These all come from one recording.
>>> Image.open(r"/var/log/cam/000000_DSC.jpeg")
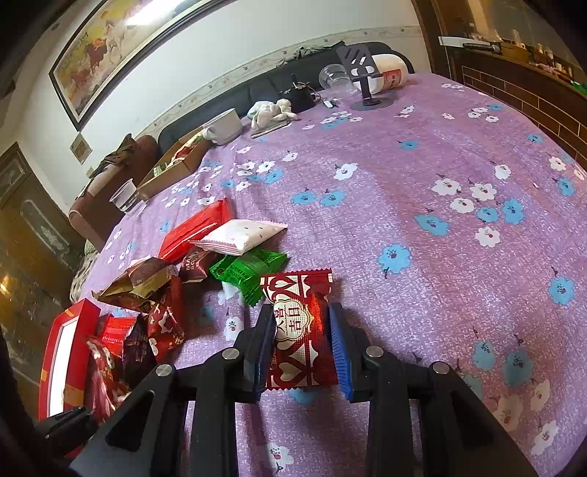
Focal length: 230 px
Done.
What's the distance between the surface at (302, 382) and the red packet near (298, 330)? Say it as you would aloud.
Three centimetres
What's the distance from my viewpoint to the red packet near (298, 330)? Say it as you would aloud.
Eleven centimetres
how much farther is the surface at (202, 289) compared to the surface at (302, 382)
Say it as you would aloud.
Nine centimetres
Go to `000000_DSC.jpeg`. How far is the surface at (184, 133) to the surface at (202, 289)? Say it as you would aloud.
One hundred fifty-eight centimetres
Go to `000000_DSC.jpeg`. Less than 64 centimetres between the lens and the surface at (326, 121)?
Yes
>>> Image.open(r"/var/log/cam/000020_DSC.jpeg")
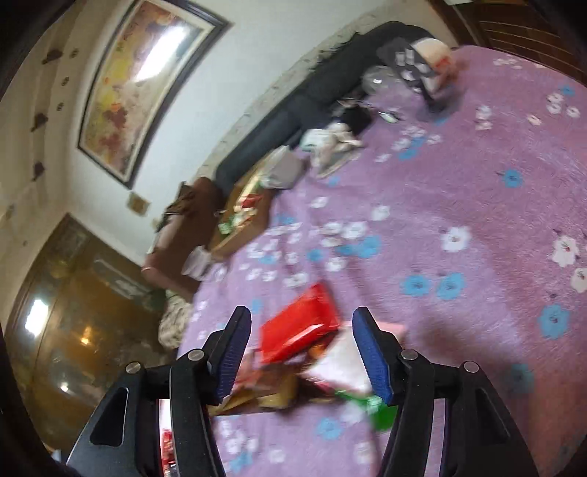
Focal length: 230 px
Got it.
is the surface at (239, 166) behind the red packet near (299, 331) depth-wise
Yes
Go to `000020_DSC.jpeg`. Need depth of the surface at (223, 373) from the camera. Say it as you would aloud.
Seven centimetres
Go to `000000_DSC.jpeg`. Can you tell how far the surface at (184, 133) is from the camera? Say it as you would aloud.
One hundred twenty-eight centimetres
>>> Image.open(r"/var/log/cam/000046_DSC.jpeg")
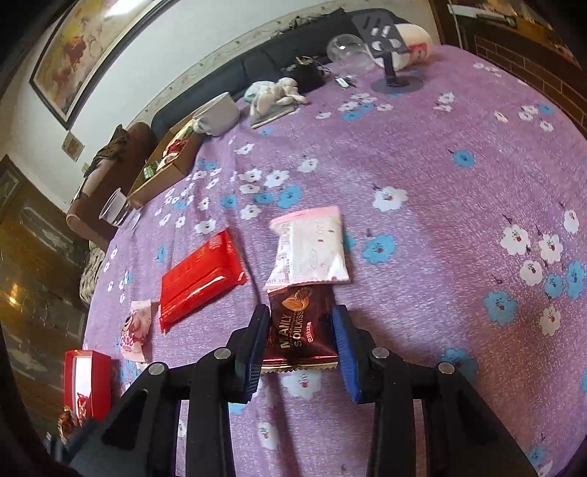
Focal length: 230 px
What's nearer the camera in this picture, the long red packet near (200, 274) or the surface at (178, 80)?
The long red packet near (200, 274)
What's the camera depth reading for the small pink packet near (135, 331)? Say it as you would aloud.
Eighteen centimetres
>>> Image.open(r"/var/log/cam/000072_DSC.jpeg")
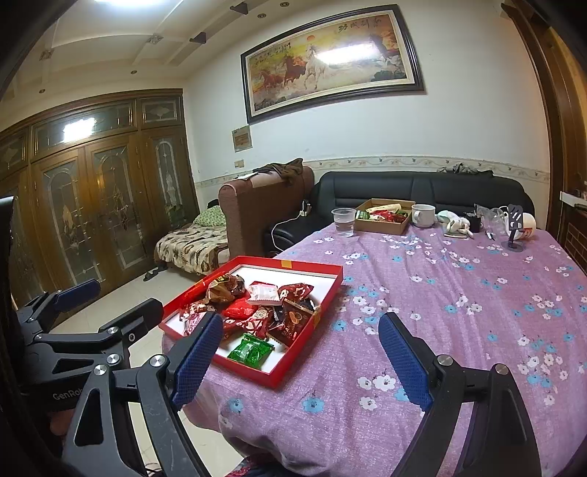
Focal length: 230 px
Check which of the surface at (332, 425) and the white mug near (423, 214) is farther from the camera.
The white mug near (423, 214)
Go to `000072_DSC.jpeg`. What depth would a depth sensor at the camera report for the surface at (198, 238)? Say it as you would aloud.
Two hundred eighteen centimetres
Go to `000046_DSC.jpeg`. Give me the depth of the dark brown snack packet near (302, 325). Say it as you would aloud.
Eleven centimetres
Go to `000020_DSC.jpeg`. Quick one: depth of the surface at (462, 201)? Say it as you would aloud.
Sixteen centimetres
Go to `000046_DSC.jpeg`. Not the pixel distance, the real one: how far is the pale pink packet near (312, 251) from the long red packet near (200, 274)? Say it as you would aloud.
Ten centimetres
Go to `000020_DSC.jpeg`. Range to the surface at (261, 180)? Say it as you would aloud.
Forty-four centimetres
